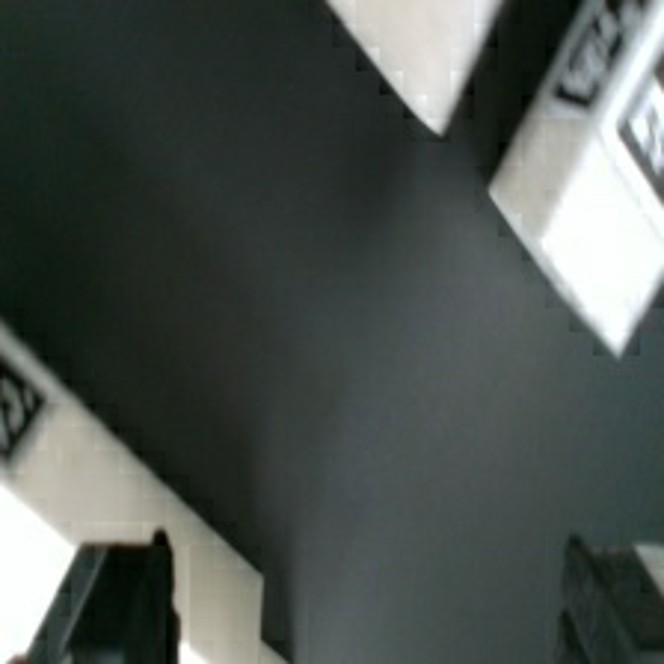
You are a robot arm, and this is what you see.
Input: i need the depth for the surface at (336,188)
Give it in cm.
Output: around 13.5 cm
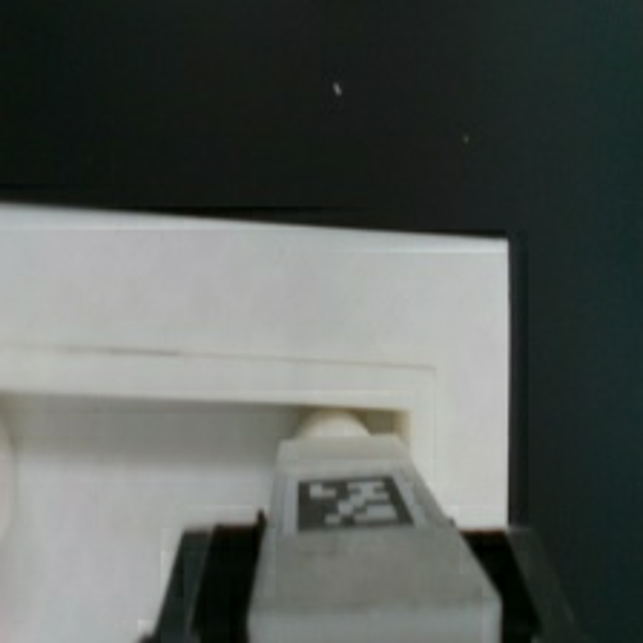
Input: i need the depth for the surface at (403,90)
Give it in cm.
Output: around 15.0 cm
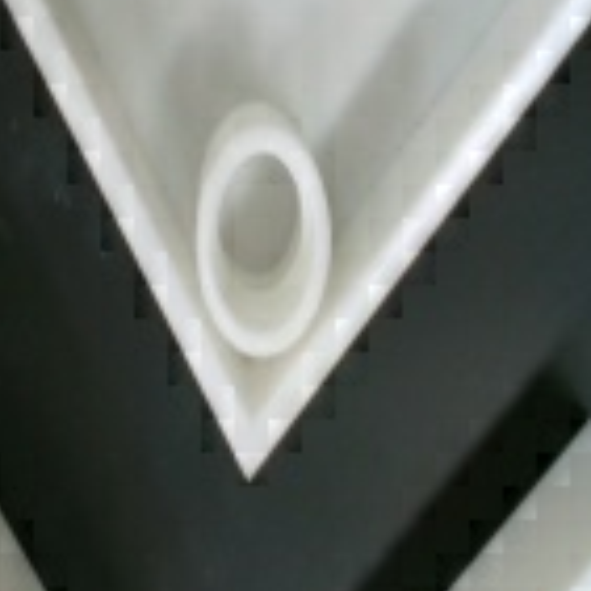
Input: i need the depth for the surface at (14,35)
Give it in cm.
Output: around 16.9 cm
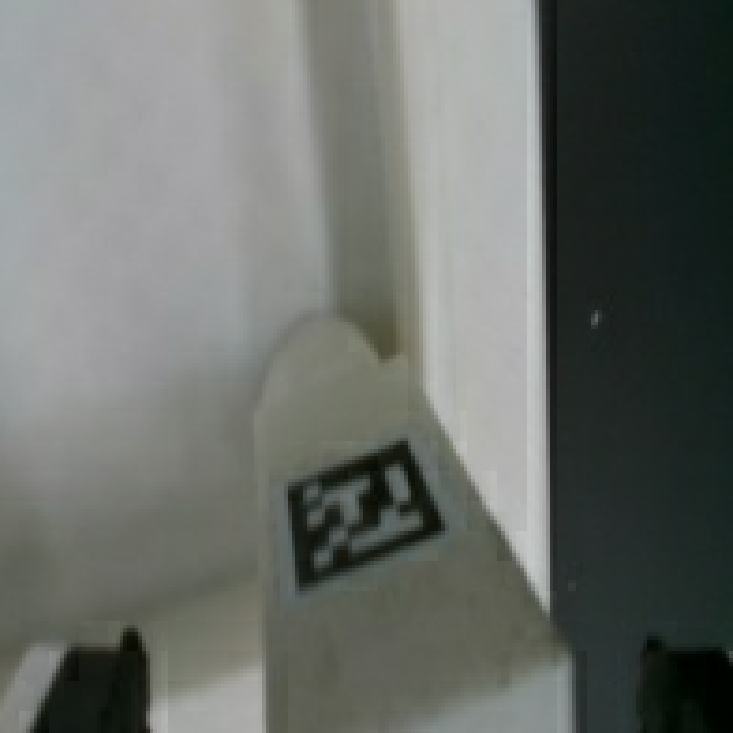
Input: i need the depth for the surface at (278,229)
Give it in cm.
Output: around 13.7 cm
